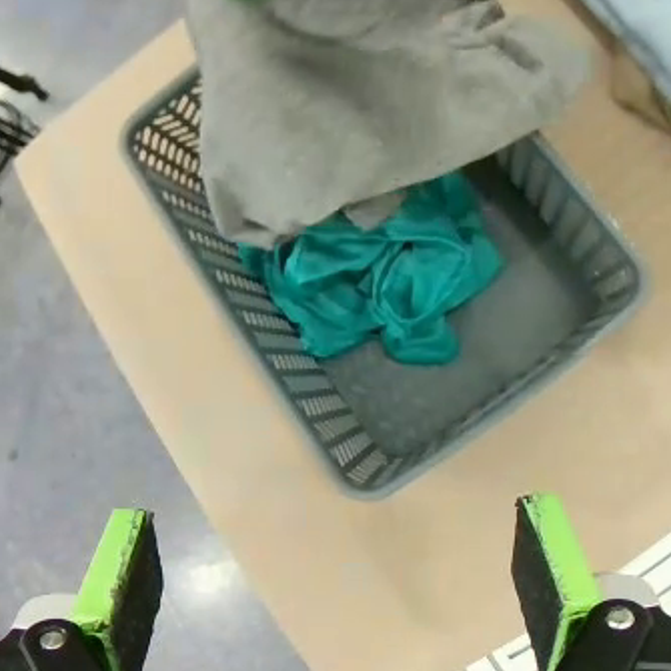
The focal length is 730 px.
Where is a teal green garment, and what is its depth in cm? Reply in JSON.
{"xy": [393, 281], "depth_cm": 47.9}
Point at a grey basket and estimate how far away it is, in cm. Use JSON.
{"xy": [379, 417], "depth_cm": 53.7}
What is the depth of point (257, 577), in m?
0.536
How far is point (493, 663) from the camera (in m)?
0.498
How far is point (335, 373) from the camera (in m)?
0.547
